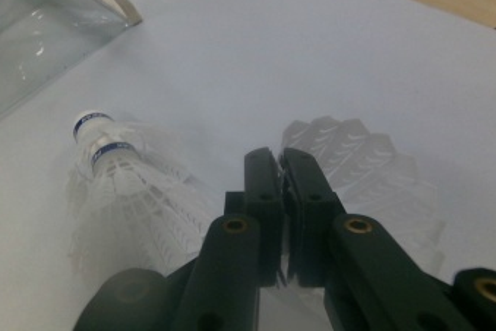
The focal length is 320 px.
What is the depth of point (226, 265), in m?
0.06
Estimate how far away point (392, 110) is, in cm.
19.0
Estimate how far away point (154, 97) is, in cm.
22.5
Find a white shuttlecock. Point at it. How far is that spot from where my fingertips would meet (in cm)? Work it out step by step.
Where the fingertips would meet: pixel (273, 178), depth: about 11.2 cm
White shuttlecock: pixel (138, 207), depth: about 16.7 cm
Forward = object depth - fingertip depth = 16.7 - 11.2 = 5.5 cm
Right of the fingertips: about -6.7 cm
Down from the fingertips: about 1.9 cm
Distance = sqrt(forward^2 + right^2 + down^2) = sqrt(5.5^2 + (-6.7)^2 + 1.9^2) = 8.9 cm
